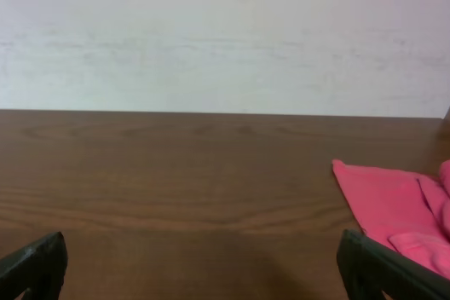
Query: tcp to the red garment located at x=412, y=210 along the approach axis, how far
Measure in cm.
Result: approx. 21.4 cm
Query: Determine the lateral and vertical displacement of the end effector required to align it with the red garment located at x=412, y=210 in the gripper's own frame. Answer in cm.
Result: 26.8 cm right, 13.9 cm down
